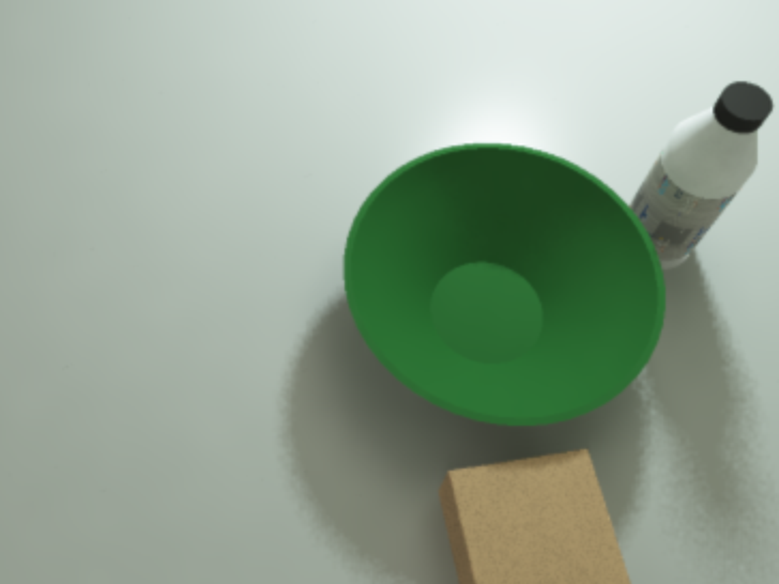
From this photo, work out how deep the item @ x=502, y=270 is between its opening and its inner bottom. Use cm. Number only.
6.2

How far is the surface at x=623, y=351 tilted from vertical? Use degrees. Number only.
39

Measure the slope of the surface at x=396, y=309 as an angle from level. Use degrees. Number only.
44

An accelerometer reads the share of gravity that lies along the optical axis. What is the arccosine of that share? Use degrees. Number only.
27

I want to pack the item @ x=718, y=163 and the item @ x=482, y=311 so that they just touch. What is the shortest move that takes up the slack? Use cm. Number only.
1.7

